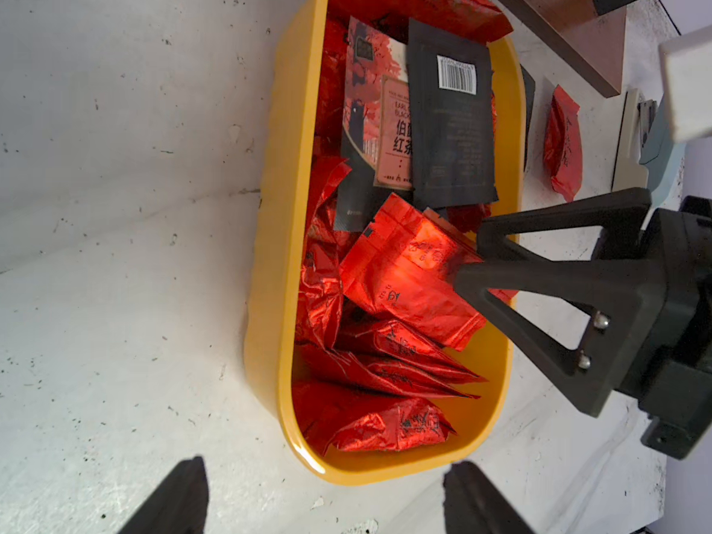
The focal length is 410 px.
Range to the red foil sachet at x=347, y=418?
About 0.189m

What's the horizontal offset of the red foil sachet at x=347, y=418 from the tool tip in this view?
Right: 0.007m

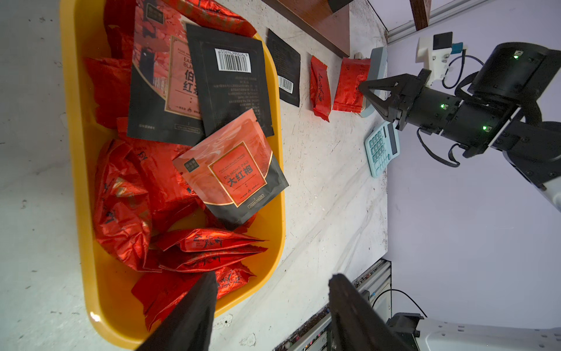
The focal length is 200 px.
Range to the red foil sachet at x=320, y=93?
About 0.352m

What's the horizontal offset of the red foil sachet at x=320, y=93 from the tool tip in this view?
Right: 0.079m

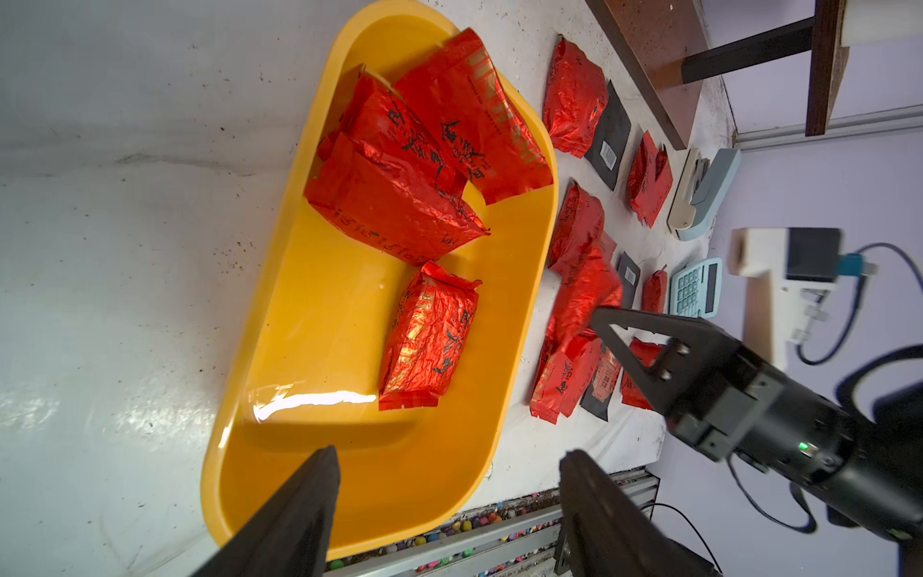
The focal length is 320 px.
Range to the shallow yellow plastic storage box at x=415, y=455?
About 0.234m

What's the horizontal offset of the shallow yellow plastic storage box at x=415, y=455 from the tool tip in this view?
Left: 0.028m

